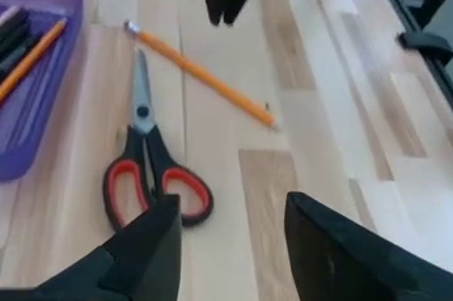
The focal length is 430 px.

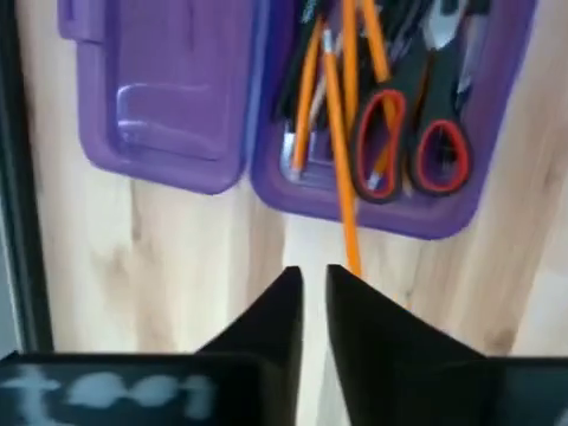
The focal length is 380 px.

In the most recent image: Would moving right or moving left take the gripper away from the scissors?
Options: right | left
left
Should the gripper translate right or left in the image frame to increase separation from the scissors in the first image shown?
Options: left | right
right
